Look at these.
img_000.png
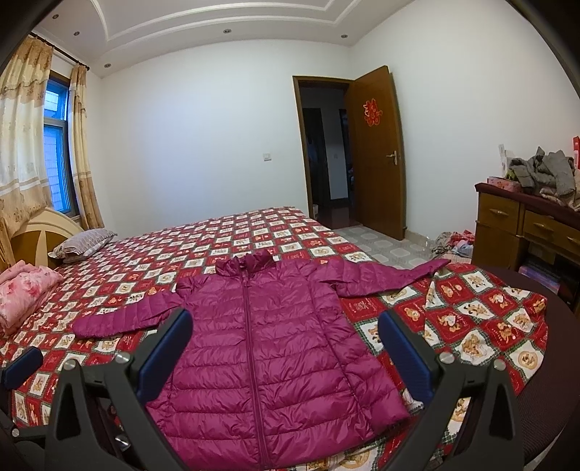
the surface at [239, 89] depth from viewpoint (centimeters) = 205
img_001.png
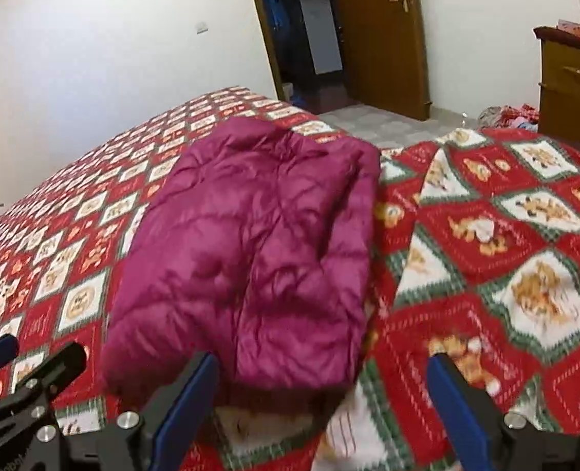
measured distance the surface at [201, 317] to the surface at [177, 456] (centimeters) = 11
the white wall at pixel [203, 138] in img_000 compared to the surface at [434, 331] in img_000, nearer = surface at [434, 331] in img_000
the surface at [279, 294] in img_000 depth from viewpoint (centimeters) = 53
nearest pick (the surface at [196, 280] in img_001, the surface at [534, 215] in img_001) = surface at [196, 280] in img_001
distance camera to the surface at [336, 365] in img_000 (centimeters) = 32
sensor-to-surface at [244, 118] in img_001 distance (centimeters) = 35
